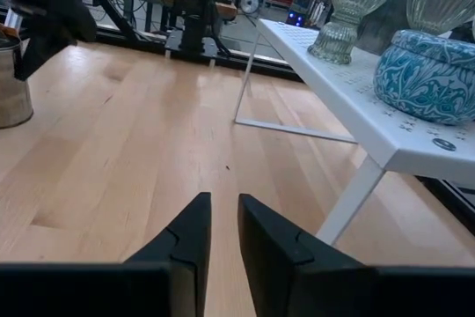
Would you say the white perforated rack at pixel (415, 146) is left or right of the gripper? Right.
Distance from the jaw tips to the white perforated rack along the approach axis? 2.6cm.
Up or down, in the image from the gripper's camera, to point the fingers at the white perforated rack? Up.
